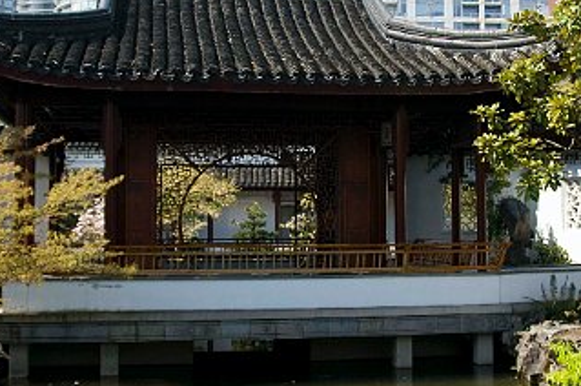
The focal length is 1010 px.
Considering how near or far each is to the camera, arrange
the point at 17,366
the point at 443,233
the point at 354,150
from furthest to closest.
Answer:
the point at 443,233 → the point at 354,150 → the point at 17,366

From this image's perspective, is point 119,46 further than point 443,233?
No

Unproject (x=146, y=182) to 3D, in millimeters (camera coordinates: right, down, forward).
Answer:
(-1892, -141, 13501)

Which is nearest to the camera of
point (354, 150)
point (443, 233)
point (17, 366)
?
point (17, 366)

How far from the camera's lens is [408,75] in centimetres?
1235

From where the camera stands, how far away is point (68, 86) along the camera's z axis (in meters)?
11.9

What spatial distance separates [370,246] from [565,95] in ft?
10.1

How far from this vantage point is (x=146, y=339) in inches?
468

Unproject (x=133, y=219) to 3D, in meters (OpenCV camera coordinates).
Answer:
(-2.05, 0.34, 13.46)

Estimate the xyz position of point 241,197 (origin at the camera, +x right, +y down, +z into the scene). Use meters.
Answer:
(-1.45, 0.12, 30.40)

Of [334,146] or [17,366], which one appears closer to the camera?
[17,366]

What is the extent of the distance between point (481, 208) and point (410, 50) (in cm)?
235

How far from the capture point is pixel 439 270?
40.7 ft

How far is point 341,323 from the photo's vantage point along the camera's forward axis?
1215cm

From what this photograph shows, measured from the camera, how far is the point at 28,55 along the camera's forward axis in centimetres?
1180

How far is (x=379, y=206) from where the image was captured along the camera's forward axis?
46.9 ft

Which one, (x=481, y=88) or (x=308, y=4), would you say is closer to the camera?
(x=481, y=88)

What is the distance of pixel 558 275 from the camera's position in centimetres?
1300

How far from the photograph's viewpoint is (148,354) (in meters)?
12.5

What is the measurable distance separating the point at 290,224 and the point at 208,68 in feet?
49.8

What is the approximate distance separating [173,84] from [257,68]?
3.44 feet

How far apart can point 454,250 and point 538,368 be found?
183cm

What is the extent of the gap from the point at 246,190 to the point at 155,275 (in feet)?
50.1
